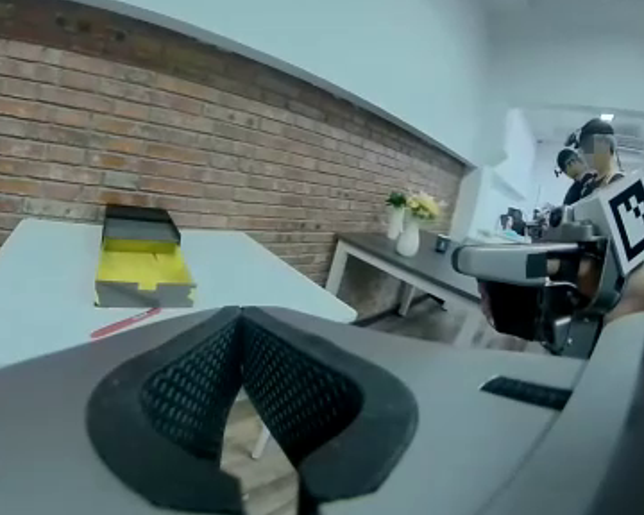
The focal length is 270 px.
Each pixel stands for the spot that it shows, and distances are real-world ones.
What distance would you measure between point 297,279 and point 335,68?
83.2 cm

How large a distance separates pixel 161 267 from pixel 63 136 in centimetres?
50.2

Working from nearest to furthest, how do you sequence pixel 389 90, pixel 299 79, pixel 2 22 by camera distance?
pixel 2 22, pixel 299 79, pixel 389 90

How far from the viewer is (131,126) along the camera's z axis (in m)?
0.61

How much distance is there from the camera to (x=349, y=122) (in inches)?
50.75

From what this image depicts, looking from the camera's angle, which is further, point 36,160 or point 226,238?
point 226,238

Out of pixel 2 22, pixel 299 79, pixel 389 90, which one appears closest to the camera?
pixel 2 22

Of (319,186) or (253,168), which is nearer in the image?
(253,168)

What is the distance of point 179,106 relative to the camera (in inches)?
27.26

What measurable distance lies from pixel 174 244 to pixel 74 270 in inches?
10.11

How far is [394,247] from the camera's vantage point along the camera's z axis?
150.5 cm

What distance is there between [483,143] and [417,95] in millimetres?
1655

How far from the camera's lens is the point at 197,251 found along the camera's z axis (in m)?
0.76

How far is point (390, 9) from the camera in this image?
3.463 feet

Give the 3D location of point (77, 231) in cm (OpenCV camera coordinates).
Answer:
(-68.5, -3.2, 57.5)

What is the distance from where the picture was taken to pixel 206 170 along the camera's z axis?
86.0cm

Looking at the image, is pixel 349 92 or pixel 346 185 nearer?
pixel 349 92

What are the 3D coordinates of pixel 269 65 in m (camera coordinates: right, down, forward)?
(-0.158, -0.700, 0.818)

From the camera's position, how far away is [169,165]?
0.75 m

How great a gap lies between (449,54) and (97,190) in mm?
2303

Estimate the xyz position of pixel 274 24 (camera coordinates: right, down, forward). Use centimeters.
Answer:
(-10.9, -76.6, 67.8)

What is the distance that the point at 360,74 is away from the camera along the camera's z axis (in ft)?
3.43

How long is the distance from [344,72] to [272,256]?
0.81 meters
